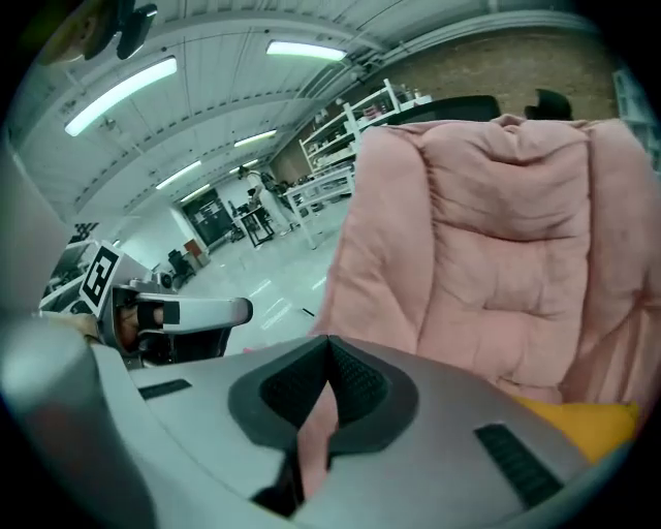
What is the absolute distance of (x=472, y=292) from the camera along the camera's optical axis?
22.5cm

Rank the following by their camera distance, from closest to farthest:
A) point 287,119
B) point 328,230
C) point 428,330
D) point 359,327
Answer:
1. point 359,327
2. point 428,330
3. point 328,230
4. point 287,119

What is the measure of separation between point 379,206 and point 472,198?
0.551ft

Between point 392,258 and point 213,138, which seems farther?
point 213,138

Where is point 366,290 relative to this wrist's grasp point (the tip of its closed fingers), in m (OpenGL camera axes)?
(0.058, 0.008, -0.123)

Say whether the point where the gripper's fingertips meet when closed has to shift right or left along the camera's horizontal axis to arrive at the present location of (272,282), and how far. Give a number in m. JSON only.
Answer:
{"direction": "left", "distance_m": 0.683}

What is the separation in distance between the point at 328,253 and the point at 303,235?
3.647 ft

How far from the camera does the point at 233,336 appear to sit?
3.893 ft

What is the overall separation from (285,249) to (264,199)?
1.27 meters

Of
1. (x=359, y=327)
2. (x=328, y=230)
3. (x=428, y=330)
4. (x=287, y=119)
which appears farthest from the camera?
(x=287, y=119)

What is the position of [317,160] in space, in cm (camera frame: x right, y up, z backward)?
(-38.7, 267.4, -373.3)

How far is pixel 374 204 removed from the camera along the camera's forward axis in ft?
0.79

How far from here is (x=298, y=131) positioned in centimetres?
411.6

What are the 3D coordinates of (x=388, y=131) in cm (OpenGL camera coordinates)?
(11.8, 26.8, -25.8)

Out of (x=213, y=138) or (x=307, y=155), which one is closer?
(x=213, y=138)

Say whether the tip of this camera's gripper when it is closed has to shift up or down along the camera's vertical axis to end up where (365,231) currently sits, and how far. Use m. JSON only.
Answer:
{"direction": "up", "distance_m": 0.099}

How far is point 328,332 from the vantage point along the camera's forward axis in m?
0.22

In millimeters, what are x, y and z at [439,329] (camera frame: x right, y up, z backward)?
(205, -130, -250)

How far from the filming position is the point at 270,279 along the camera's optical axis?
1.80 m

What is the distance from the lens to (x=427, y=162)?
9.64 inches

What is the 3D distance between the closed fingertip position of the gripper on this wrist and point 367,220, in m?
0.19

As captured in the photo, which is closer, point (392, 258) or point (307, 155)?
point (392, 258)

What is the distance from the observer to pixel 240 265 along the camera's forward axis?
2781mm

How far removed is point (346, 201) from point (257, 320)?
323.9 cm

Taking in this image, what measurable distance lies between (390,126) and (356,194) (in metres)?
0.19

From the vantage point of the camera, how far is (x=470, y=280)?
0.740ft

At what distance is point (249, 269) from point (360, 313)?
8.408 ft
